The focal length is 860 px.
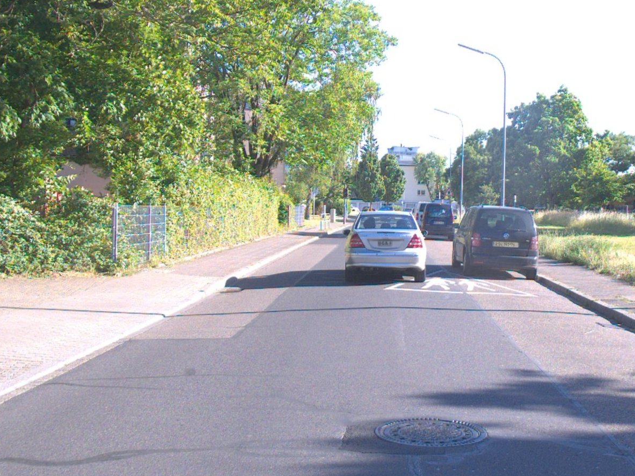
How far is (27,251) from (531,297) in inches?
379

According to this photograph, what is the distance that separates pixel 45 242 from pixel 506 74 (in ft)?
94.6

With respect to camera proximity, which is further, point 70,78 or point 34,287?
point 70,78

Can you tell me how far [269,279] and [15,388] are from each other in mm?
11437

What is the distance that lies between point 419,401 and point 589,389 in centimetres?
177

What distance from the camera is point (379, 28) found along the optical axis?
3907 centimetres

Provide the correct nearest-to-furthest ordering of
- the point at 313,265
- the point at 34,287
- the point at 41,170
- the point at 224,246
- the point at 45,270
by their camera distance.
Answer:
the point at 34,287 → the point at 45,270 → the point at 41,170 → the point at 313,265 → the point at 224,246

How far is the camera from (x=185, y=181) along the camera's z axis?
78.5 ft

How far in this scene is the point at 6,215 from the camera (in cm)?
1631

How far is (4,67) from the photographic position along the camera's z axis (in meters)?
15.4

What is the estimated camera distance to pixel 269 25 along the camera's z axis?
846 inches

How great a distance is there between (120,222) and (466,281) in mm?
7388

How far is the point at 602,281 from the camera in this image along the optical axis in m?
18.6

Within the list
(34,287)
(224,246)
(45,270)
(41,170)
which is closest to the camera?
(34,287)

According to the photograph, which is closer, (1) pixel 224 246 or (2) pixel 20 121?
(2) pixel 20 121

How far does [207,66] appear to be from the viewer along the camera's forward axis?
127 feet

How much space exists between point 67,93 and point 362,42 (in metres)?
25.3

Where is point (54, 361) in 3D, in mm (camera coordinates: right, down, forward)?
(-2722, 1218, 9286)

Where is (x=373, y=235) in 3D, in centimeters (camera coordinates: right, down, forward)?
(109, -4, 1680)

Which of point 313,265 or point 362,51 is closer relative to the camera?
point 313,265

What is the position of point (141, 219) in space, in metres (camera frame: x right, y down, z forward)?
(-4.19, -0.44, 21.02)

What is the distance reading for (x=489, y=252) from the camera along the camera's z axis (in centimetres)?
1966

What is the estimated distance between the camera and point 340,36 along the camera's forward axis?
3904 centimetres
